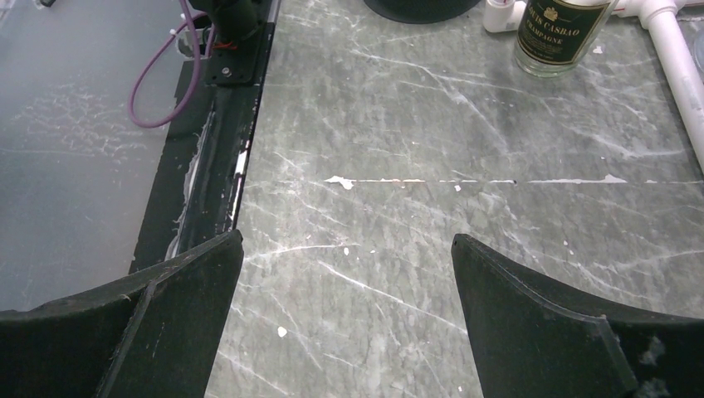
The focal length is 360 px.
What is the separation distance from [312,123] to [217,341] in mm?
365

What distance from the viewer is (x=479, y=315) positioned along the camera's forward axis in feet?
0.379

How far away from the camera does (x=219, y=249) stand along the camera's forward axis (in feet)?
0.417

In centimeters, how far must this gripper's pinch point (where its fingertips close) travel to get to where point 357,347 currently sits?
24.6

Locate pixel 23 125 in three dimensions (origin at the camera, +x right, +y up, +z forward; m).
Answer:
(-0.495, 0.106, 0.527)

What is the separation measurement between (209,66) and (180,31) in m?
0.106

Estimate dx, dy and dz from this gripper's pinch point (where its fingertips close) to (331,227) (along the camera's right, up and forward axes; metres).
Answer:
(-0.025, -0.015, 0.258)

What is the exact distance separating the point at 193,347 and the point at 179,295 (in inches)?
0.78

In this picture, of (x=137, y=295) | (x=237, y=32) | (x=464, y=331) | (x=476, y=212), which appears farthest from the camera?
(x=237, y=32)

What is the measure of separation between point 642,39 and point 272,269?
0.529m

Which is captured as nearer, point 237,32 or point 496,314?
point 496,314

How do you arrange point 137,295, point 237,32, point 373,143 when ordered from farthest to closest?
1. point 237,32
2. point 373,143
3. point 137,295

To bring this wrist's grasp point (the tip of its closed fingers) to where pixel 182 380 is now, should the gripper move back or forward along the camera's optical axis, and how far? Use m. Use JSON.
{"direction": "back", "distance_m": 0.048}

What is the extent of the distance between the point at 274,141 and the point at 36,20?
52.8 cm

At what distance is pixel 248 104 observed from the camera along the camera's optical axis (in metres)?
0.487

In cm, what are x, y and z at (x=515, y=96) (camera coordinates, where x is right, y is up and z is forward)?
(19.2, 12.3, 43.8)

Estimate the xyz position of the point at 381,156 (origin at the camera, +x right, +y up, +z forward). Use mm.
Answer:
(27, 49, 432)

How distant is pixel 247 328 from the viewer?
378 millimetres

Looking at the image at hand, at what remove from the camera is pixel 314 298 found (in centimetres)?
38.1

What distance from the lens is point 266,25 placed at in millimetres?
536

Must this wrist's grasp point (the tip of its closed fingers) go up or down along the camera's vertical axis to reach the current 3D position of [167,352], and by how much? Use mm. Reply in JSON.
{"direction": "down", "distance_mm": 22}

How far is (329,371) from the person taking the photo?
0.353m

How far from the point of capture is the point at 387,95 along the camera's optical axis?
463 millimetres

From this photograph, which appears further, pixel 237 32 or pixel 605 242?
pixel 237 32

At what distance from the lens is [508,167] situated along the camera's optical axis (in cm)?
40.6

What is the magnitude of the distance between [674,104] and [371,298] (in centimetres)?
40.8
